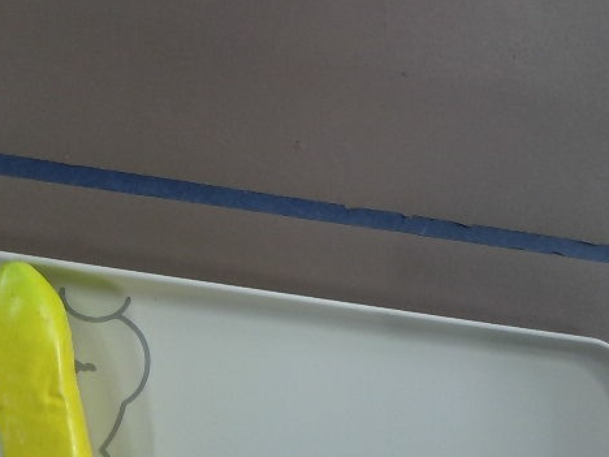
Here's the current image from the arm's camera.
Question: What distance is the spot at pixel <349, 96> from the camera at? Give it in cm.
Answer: I'd estimate 31.7 cm.

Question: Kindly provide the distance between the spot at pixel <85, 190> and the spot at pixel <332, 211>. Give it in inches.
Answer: It comes to 4.7 in.

